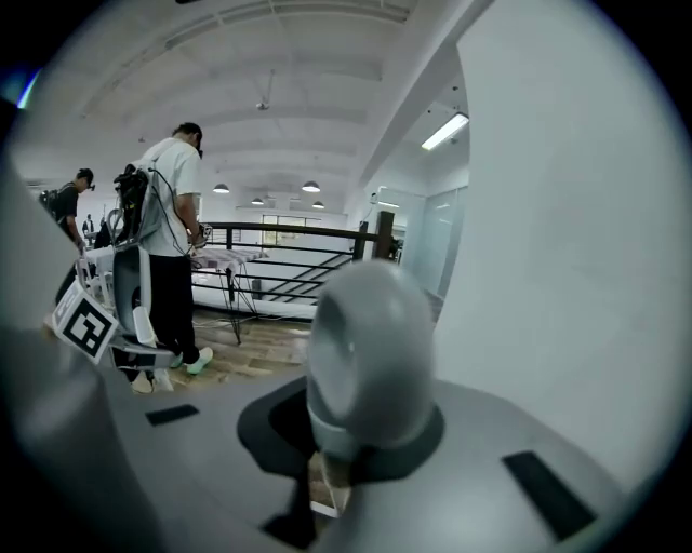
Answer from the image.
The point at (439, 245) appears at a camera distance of 3.4 meters.
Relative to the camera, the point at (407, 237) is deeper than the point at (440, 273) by 0.9 meters.
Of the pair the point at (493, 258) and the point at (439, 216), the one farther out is the point at (439, 216).
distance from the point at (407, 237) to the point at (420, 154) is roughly 2.1 meters
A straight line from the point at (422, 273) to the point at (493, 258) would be 4.0 meters long.
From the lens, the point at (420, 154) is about 3.1 meters away.
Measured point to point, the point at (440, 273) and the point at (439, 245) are 0.7 meters apart.
